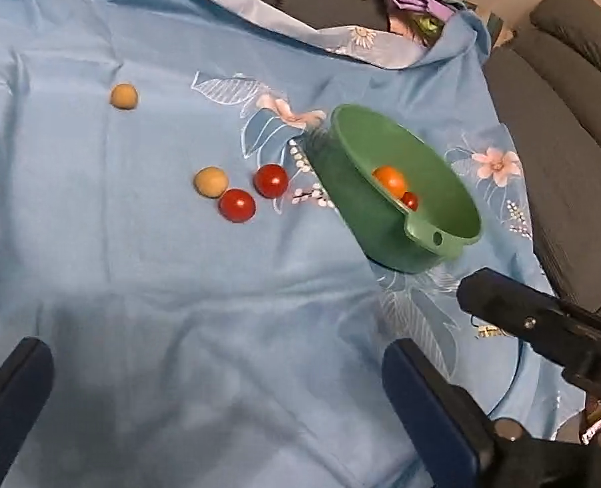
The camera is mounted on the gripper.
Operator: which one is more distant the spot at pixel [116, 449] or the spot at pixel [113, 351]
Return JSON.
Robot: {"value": "spot at pixel [113, 351]"}
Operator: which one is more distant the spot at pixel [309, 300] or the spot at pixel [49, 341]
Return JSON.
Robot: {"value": "spot at pixel [309, 300]"}
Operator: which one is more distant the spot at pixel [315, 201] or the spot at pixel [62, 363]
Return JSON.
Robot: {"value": "spot at pixel [315, 201]"}
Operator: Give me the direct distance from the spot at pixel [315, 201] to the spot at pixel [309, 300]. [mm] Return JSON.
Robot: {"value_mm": 110}
